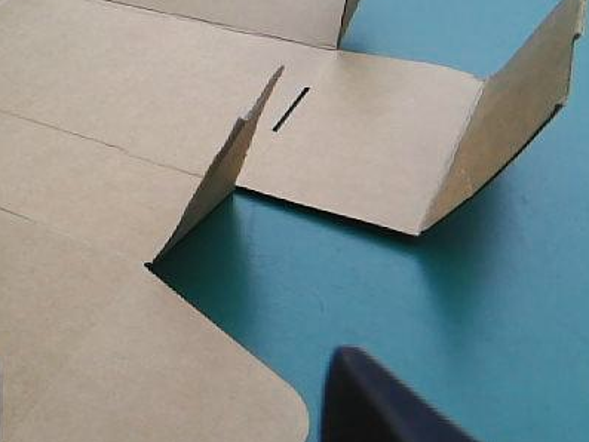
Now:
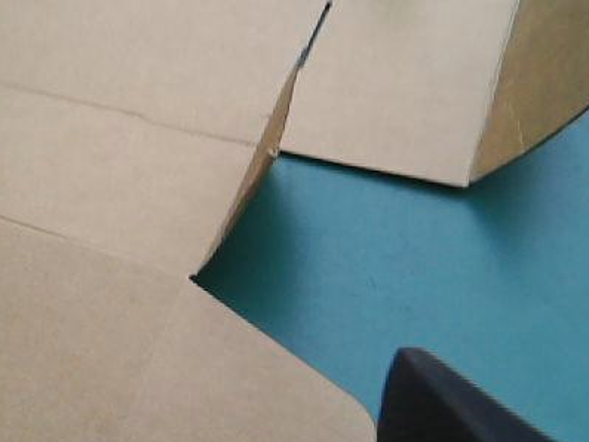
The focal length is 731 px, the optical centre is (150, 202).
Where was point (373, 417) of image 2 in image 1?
[308, 407]
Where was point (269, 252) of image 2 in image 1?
[224, 261]
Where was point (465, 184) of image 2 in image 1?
[416, 233]
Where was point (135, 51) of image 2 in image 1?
[126, 97]
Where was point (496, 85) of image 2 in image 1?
[450, 163]
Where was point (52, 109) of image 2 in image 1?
[39, 128]
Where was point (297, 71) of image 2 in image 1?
[271, 129]
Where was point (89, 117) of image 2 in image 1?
[73, 138]
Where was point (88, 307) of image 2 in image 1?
[38, 281]
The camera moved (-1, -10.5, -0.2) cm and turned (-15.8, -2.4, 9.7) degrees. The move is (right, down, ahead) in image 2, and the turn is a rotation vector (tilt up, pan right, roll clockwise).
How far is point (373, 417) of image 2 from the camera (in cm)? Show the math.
In image 1: (308, 407)
Lens distortion: small
Corrected for the turn = (308, 407) rotated by (15.8, 2.4, -9.7) degrees = (350, 171)
Parallax in y = 171 - 417 = -246 px
Pixels from centre = 171 - 202 = -31 px
Depth = (focal length * move down - pixels from centre * move ahead) / parallax = (731 * (-10.5) - (-31) * (-0.2)) / (-246) = (-7675.5 - 6.2) / (-246) = -7681.7 / (-246) = 31.2 cm
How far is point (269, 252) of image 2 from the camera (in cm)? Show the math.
In image 1: (224, 261)
Lens distortion: small
Corrected for the turn = (224, 261) rotated by (15.8, 2.4, -9.7) degrees = (249, 42)
Parallax in y = 42 - 252 = -210 px
Pixels from centre = 42 - 202 = -160 px
Depth = (focal length * move down - pixels from centre * move ahead) / parallax = (731 * (-10.5) - (-160) * (-0.2)) / (-210) = (-7675.5 - 32) / (-210) = -7707.5 / (-210) = 36.7 cm
